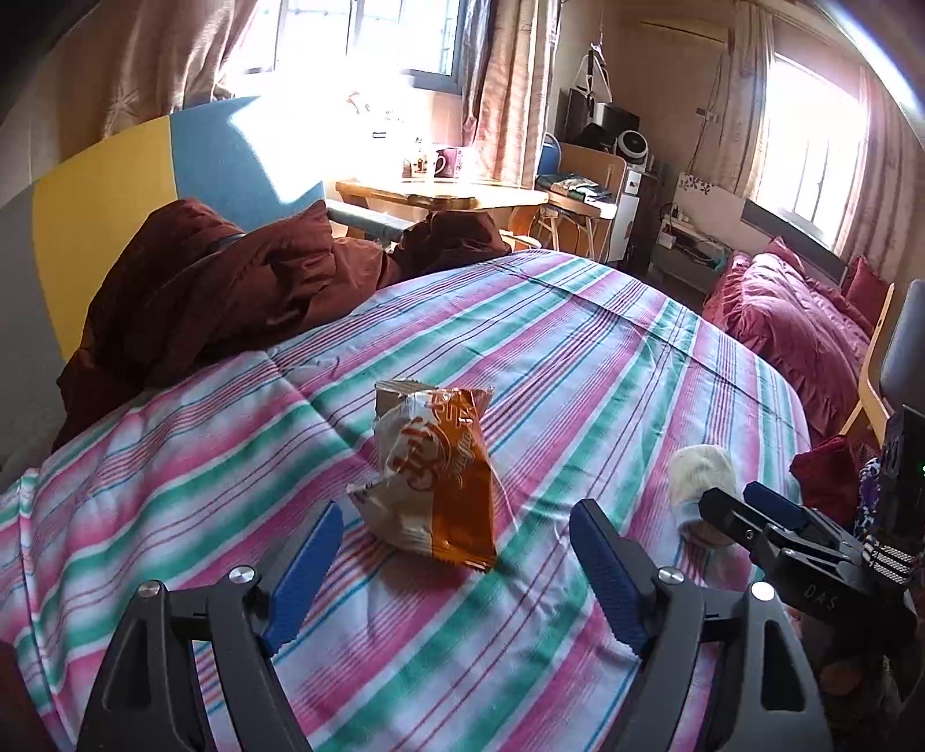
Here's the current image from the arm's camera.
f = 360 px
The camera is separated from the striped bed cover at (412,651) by 14.2 cm.
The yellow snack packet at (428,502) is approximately 6.3 cm in width.
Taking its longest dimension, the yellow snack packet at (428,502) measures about 8.9 cm.
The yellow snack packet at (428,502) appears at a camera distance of 18.6 cm.
